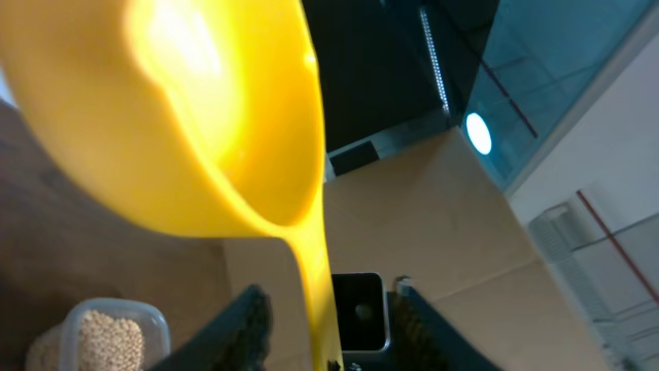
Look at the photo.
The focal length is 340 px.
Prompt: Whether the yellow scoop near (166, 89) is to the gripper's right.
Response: no

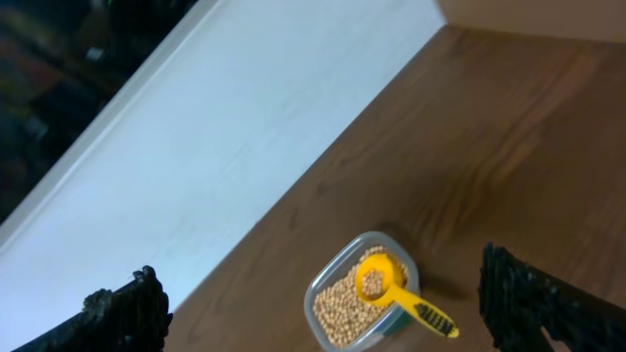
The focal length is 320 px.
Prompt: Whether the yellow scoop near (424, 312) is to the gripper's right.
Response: yes

